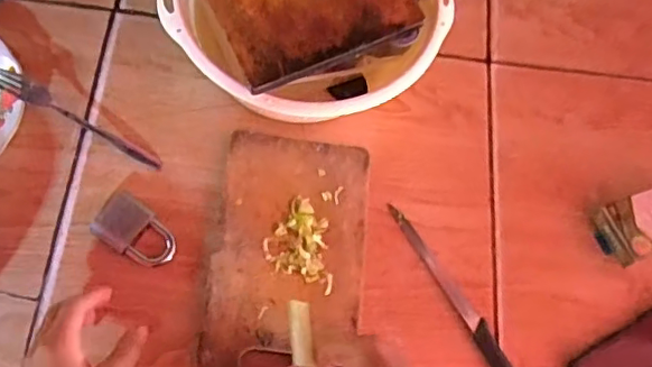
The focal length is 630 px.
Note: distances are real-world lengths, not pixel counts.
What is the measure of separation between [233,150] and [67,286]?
194 millimetres

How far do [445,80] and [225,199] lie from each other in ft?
0.89

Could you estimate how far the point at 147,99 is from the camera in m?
0.61

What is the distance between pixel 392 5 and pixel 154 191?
0.27 meters

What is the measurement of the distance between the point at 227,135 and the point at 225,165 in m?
0.03

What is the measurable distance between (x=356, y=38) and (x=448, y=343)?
0.28 metres

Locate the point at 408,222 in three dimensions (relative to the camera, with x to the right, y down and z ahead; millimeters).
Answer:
(73, 36, 603)

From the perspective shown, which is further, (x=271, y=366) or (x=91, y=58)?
(x=91, y=58)

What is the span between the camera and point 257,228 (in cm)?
56.3

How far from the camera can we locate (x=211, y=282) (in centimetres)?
53.5

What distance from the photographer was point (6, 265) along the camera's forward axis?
523mm

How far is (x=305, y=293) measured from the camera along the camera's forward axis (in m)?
0.55

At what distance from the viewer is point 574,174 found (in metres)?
0.65

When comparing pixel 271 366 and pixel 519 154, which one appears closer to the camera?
pixel 271 366

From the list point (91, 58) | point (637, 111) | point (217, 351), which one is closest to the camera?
point (217, 351)

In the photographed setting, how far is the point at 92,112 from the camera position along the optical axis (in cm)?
59.1

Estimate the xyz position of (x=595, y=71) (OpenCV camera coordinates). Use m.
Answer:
(0.278, -0.119, 0.705)

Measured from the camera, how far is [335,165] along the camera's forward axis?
0.60 metres

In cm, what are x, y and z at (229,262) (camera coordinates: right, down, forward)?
(-8.8, 6.9, 54.5)

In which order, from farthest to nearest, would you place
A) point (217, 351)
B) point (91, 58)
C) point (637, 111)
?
point (637, 111) → point (91, 58) → point (217, 351)

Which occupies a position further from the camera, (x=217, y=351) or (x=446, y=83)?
(x=446, y=83)

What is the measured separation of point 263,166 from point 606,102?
1.199 feet

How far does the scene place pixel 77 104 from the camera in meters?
0.59
